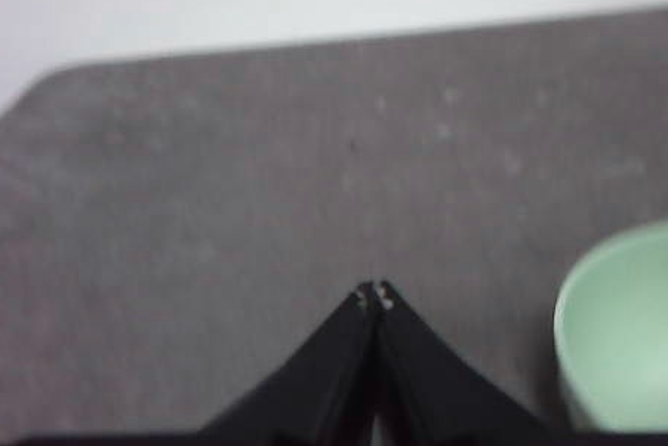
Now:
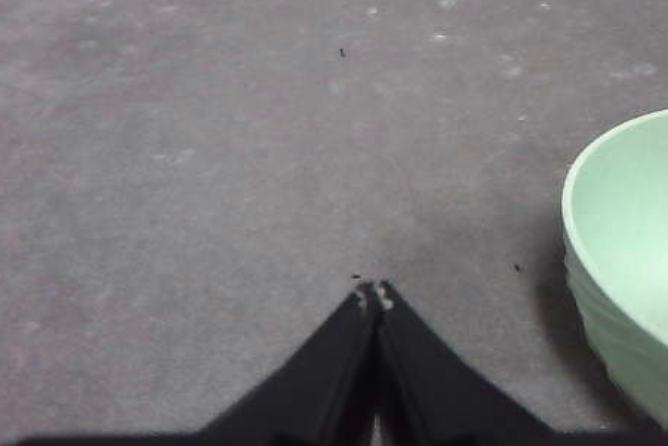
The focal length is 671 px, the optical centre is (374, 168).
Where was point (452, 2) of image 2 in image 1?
[456, 95]
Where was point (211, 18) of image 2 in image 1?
[230, 111]
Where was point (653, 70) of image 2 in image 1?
[644, 166]
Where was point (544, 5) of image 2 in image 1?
[543, 99]
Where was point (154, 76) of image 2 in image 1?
[178, 170]
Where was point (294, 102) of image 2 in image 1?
[308, 197]
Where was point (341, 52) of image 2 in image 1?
[351, 146]
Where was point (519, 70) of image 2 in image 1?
[518, 165]
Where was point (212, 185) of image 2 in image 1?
[232, 282]
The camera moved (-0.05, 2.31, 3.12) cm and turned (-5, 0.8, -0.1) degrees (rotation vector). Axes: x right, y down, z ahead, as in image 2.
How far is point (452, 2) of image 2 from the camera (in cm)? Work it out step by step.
Match in image 1: (456, 95)
Lens distortion: small
Corrected for the turn = (456, 95) rotated by (5, -0.8, 0.1) degrees = (448, 35)
Parallax in y = 35 - 2 = 33 px
Pixels from centre = 35 - 168 = -133 px
Depth = (focal length * move down - pixels from centre * move ahead) / parallax = (671 * 2.31 - (-133) * 3.12) / 33 = (1550.01 - (-414.96)) / 33 = 1964.97 / 33 = 59.5 cm
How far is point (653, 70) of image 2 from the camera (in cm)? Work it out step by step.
Match in image 1: (644, 166)
Lens distortion: small
Corrected for the turn = (644, 166) rotated by (5, -0.8, 0.1) degrees = (634, 108)
Parallax in y = 108 - 70 = 38 px
Pixels from centre = 108 - 168 = -60 px
Depth = (focal length * move down - pixels from centre * move ahead) / parallax = (671 * 2.31 - (-60) * 3.12) / 38 = (1550.01 - (-187.2)) / 38 = 1737.21 / 38 = 45.7 cm
